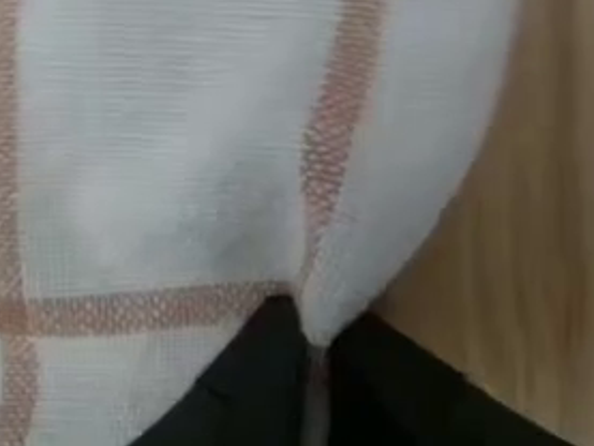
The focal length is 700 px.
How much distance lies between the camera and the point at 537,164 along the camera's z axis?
0.311 feet

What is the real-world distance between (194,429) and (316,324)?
0.114 ft

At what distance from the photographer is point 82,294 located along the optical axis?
0.100m

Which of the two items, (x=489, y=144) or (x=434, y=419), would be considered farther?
(x=489, y=144)

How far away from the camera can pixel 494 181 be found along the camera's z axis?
0.314ft

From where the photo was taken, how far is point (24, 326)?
100 mm

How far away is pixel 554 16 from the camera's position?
91 millimetres

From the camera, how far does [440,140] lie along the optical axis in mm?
95

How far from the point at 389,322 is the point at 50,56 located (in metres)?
0.061

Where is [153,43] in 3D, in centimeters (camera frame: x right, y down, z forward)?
(-2.0, -2.5, 9.5)

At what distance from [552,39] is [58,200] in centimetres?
7.1

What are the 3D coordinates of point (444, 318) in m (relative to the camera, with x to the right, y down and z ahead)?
(0.021, 0.013, 0.100)

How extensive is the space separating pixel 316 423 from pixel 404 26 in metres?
0.055

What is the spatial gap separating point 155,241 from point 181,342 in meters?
0.015

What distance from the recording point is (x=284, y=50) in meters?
0.095

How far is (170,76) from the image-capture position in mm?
96

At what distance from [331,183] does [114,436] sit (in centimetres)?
4.9

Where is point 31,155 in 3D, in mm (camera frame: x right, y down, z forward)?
(-39, -10, 98)

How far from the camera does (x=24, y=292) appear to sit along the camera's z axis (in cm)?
10.0

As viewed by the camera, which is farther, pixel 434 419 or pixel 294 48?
pixel 294 48

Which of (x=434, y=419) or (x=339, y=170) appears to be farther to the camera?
(x=339, y=170)
